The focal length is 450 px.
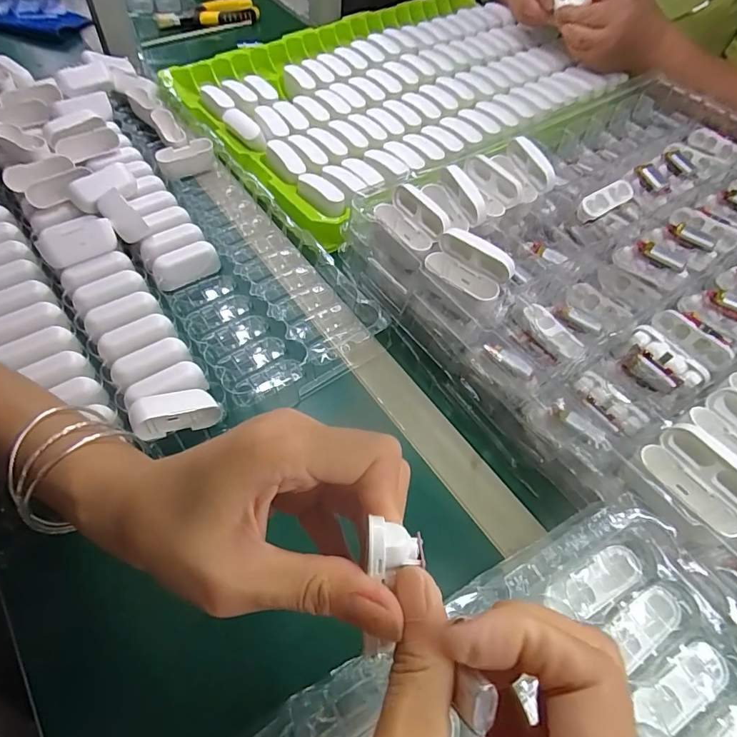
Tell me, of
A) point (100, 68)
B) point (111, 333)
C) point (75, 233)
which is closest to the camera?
point (111, 333)

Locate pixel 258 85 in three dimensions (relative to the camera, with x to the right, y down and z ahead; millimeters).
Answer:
(-147, -364, 616)

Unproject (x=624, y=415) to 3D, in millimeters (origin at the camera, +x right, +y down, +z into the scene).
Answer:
(194, 38, 355)

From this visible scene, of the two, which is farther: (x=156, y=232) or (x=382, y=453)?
(x=156, y=232)

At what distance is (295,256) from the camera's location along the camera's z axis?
1.575 feet

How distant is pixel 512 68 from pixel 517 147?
0.326m

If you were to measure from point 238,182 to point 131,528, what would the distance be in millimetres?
472

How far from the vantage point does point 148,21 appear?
2.554 feet

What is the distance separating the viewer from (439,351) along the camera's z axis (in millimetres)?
382

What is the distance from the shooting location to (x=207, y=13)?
78.3cm

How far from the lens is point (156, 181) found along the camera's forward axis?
0.493 m

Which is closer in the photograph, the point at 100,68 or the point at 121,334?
the point at 121,334

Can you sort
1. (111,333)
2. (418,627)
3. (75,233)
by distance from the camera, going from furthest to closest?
(75,233) → (111,333) → (418,627)

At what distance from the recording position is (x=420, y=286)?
1.312ft

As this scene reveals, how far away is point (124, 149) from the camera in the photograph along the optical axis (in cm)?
50.9

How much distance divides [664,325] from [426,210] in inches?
8.51

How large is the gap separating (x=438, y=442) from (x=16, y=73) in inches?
25.65

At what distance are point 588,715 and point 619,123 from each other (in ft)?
2.044

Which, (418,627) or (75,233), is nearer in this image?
(418,627)

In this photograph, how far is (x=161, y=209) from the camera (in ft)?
1.516

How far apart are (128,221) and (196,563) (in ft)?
1.284

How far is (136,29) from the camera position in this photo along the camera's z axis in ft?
2.605

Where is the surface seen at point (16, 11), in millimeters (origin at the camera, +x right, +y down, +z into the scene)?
(-549, -548, 721)
